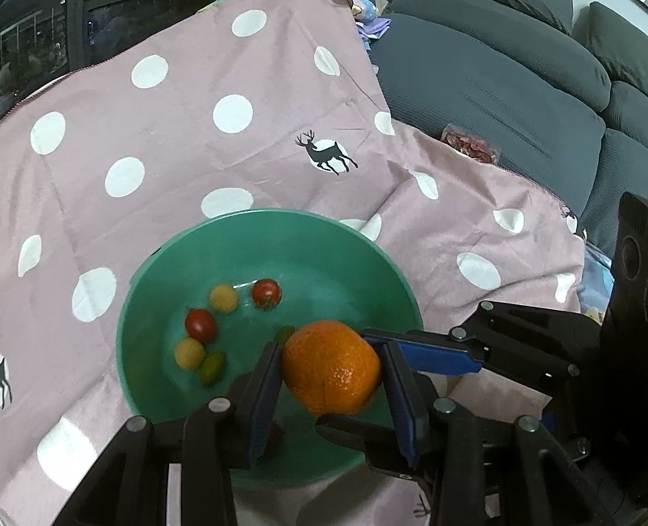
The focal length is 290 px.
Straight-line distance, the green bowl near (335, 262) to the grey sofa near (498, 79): 627 mm.
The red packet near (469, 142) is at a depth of 477 mm.
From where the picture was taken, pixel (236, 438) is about 65 mm away.
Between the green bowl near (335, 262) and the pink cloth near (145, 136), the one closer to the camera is the green bowl.
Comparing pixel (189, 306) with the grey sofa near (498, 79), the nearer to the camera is pixel (189, 306).
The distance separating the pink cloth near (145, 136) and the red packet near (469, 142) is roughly 576 mm.
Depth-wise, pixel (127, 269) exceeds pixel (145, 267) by 86 mm.
